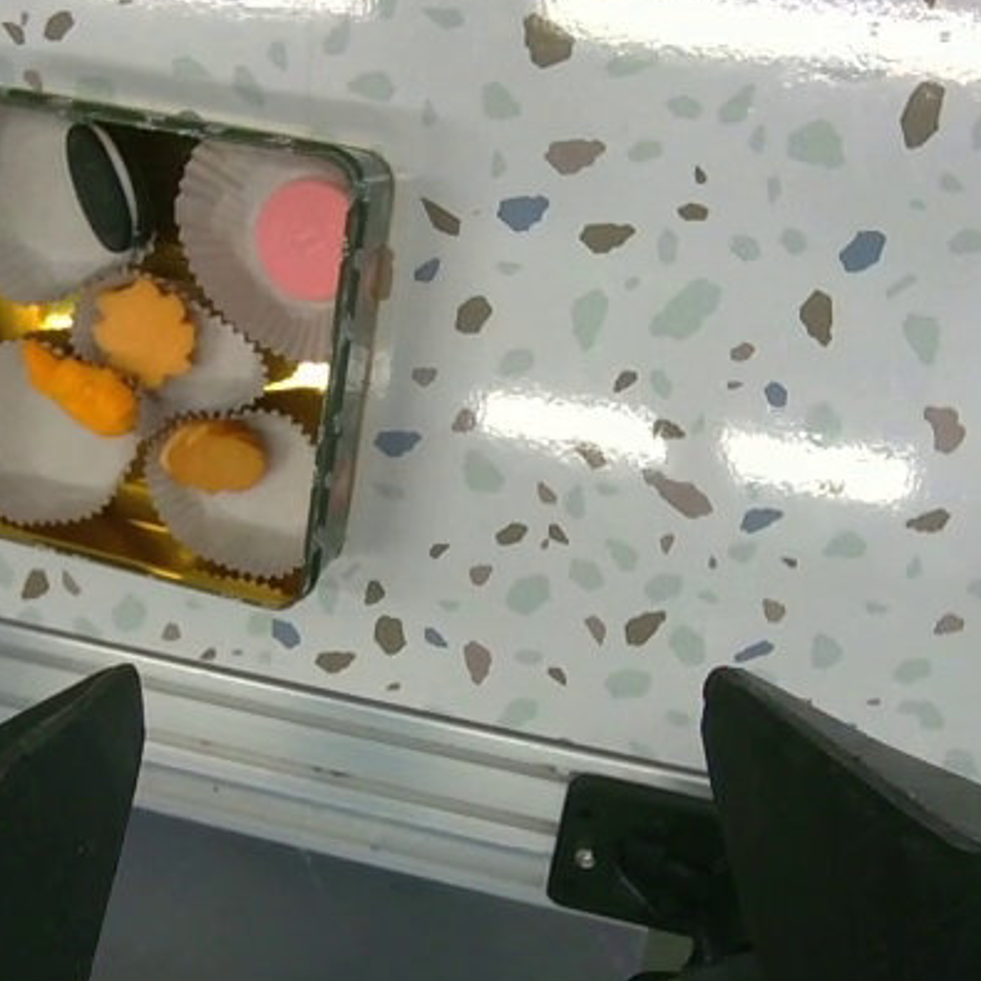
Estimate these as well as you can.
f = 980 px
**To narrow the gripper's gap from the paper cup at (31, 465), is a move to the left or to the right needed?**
left

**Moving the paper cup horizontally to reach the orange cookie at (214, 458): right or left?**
right

